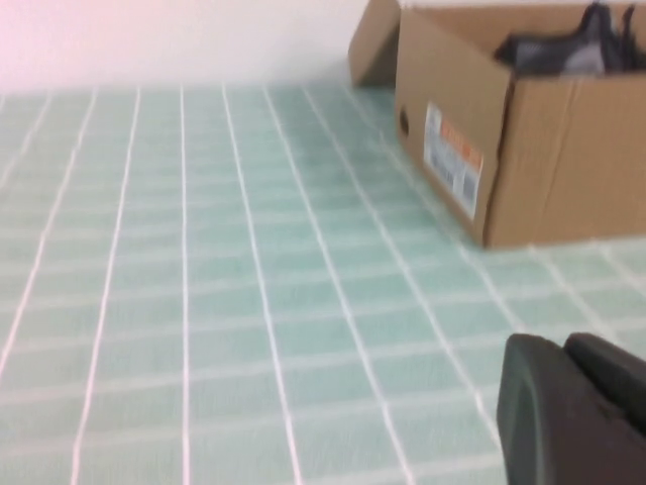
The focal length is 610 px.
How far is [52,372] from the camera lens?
32.9 centimetres

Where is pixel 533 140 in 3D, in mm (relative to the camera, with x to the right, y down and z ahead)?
(133, -68, 381)

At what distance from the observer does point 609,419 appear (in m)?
0.081

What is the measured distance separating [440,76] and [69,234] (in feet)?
0.986

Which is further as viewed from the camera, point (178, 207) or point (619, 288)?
point (178, 207)

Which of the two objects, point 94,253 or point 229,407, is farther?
point 94,253

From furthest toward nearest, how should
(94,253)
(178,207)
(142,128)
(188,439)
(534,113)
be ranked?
(142,128) → (178,207) → (94,253) → (534,113) → (188,439)

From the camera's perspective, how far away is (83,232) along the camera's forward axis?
0.449 m

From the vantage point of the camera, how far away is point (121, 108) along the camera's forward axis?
0.671 m

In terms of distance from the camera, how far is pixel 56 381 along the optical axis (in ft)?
1.060

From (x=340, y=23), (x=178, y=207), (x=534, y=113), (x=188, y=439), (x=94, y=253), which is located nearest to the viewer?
(x=188, y=439)

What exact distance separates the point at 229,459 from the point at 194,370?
2.49 inches

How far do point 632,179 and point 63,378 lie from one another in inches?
14.80

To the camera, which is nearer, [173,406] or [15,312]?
[173,406]

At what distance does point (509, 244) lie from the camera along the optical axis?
0.430 meters

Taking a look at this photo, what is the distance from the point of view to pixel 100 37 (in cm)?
69.7

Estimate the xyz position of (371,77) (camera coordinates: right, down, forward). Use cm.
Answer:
(6.1, -20.0, 70.2)

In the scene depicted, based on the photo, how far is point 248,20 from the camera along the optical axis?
0.710 meters

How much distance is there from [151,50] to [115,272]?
15.63 inches

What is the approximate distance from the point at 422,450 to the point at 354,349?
0.075 m

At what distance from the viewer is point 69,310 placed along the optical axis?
0.373 metres

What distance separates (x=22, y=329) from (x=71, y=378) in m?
0.057

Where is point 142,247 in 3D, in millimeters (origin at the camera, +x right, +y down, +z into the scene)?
(-125, -3, 434)
